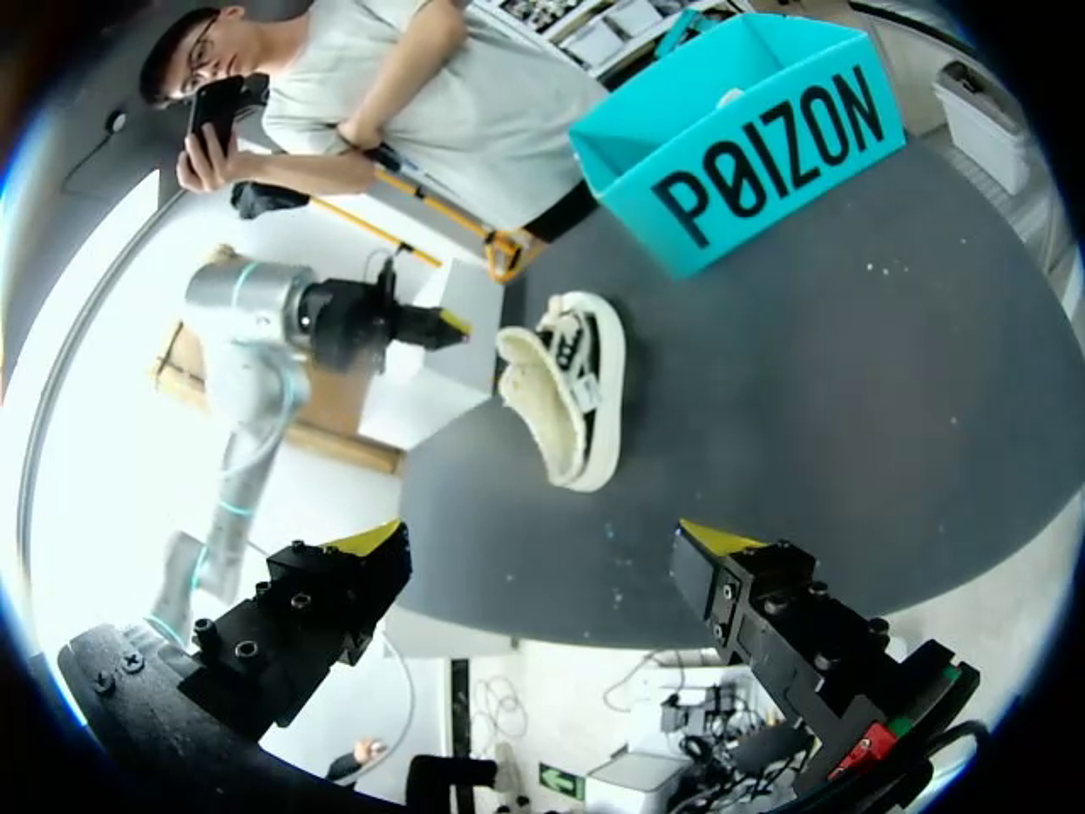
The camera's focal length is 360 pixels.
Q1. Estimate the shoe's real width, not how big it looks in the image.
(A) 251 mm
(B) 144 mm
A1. B

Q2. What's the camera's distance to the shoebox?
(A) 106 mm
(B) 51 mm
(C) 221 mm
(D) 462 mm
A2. C

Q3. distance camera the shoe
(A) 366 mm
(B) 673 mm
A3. A

